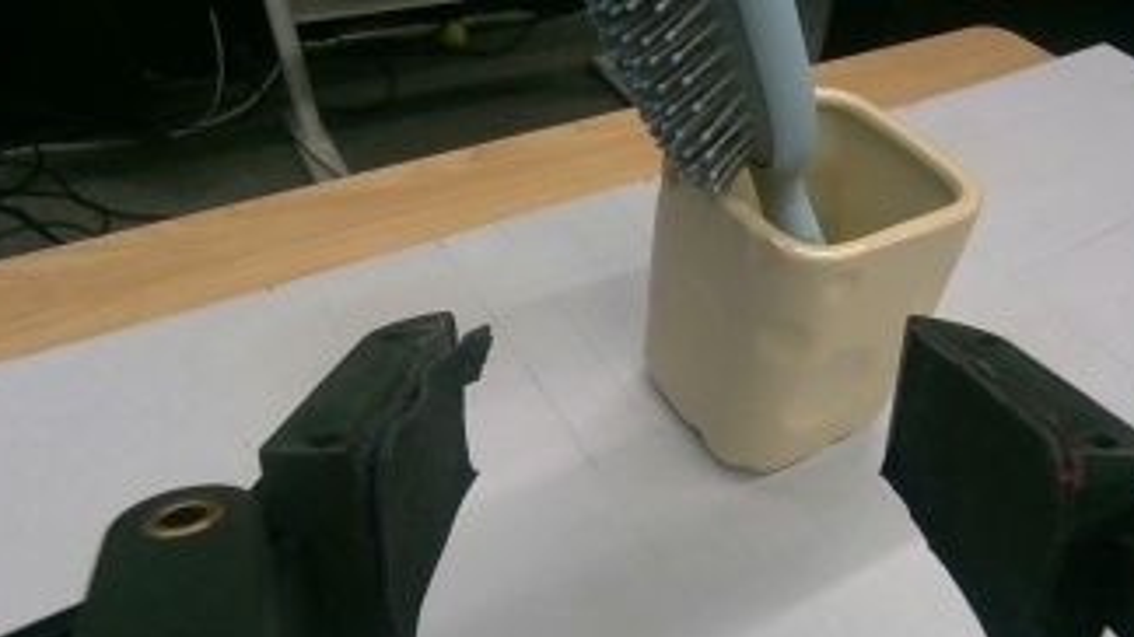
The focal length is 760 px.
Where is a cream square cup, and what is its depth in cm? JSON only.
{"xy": [778, 313], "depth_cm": 22.2}
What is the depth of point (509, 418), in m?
0.301
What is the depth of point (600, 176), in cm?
44.2
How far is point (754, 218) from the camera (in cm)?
21.3
